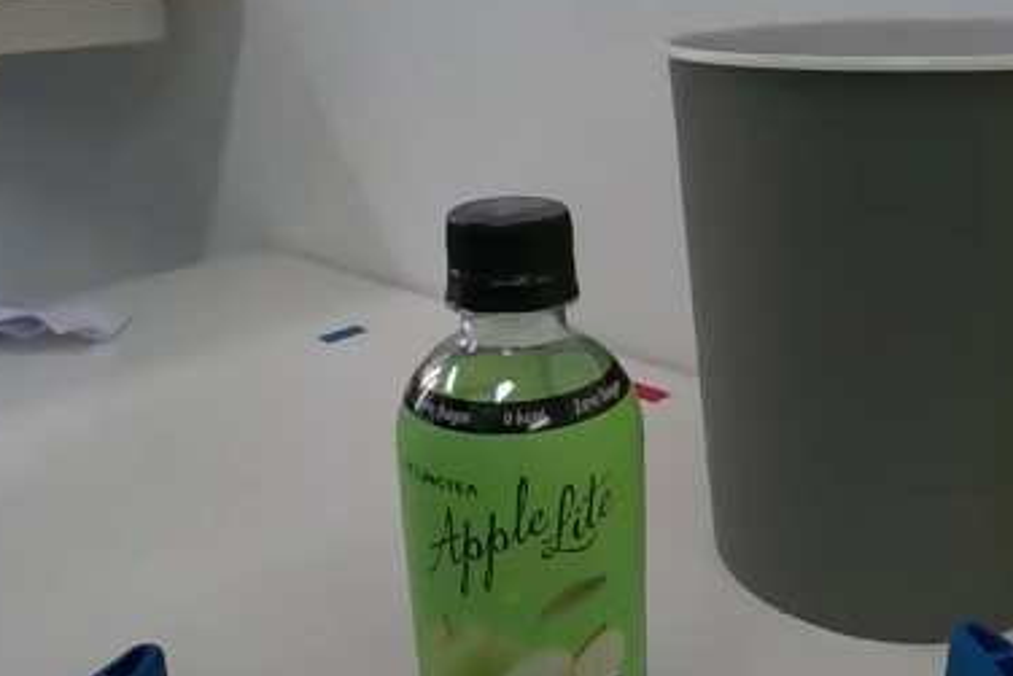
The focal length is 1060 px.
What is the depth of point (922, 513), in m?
0.401
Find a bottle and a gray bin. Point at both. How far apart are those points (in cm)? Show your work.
Bottle: pixel (529, 577), depth ~ 25.2 cm
Gray bin: pixel (928, 302), depth ~ 36.4 cm
Difference across the image ~ 15.2 cm
Depth difference = 36.4 - 25.2 = 11.2 cm
Distance = sqrt(difference across the image**2 + depth difference**2) = sqrt(15.2**2 + 11.2**2) = 18.9 cm
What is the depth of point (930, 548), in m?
0.408
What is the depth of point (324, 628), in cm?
44.7
